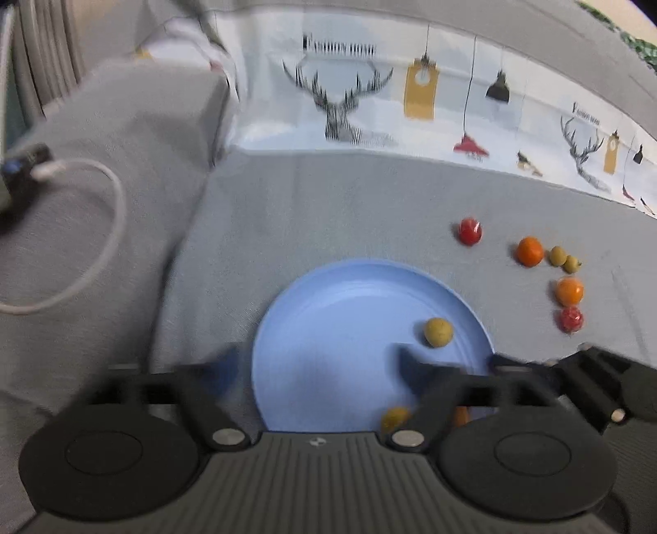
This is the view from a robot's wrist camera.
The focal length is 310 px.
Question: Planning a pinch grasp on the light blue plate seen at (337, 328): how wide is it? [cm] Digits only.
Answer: 13.1

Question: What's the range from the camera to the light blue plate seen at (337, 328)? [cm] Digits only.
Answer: 25.3

